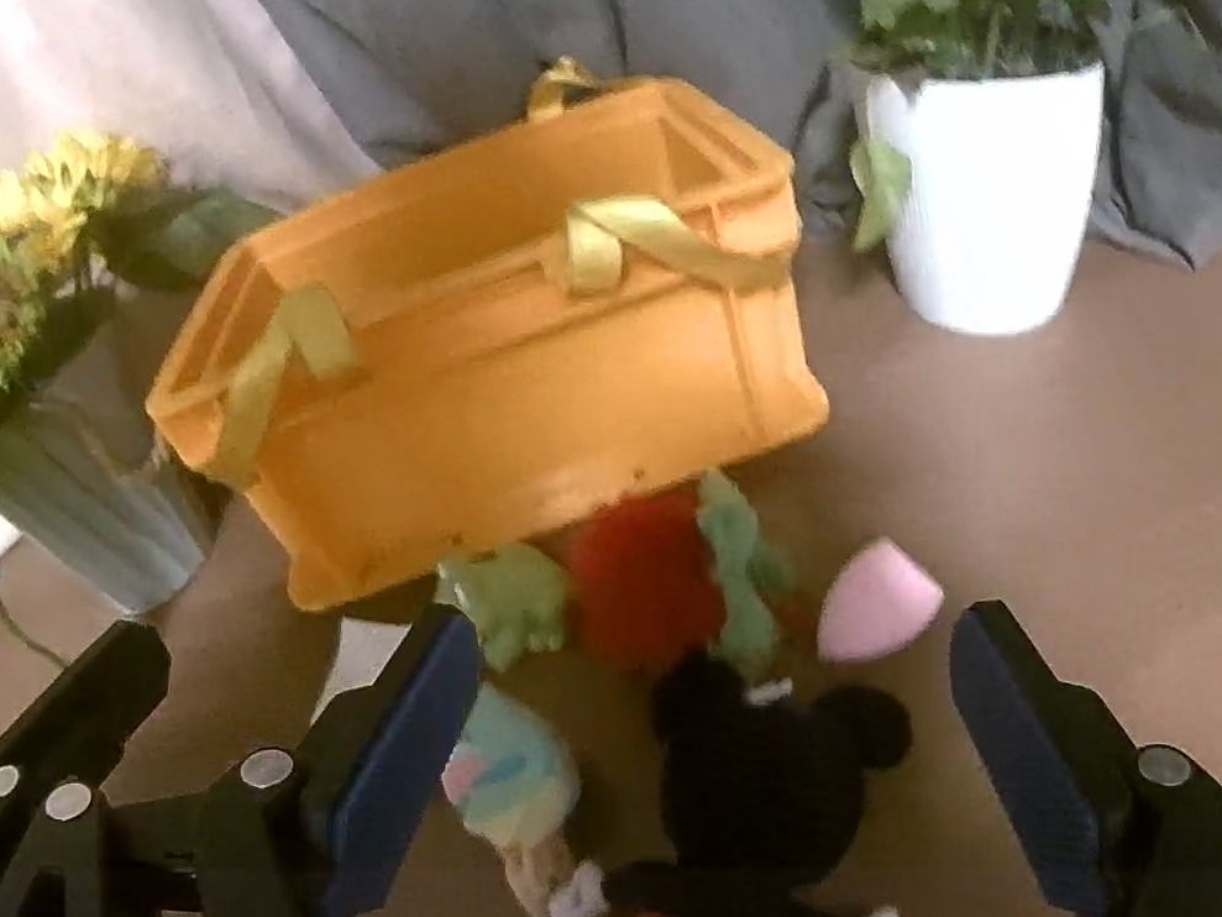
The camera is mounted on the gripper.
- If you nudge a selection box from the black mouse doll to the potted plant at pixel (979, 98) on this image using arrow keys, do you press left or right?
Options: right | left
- right
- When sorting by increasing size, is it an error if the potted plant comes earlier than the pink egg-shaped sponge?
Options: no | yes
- yes
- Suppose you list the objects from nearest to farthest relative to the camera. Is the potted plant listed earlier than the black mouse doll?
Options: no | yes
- no
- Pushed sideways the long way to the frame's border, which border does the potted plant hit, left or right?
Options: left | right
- left
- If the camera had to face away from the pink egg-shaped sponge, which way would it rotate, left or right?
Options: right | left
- left
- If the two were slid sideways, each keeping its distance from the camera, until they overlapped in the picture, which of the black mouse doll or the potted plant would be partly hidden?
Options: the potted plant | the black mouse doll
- the potted plant
